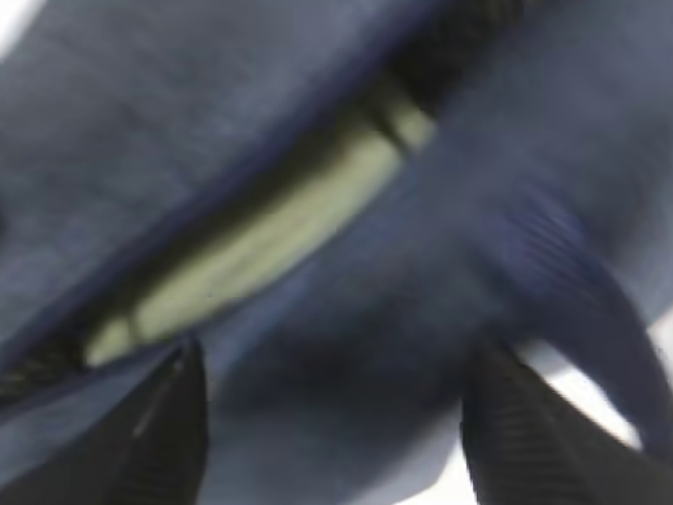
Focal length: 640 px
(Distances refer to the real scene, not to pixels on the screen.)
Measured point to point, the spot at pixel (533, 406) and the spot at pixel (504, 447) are 0.9 cm apart.
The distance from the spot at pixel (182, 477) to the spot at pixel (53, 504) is 3.5 cm.
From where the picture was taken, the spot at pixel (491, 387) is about 10.3 cm away.
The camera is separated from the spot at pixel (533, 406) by 9.2 cm.
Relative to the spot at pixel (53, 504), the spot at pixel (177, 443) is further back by 3.0 cm.
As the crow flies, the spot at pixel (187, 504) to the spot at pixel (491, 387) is 5.4 cm.
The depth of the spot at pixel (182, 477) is 10.3 cm.
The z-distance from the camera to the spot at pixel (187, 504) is 10.8 cm.
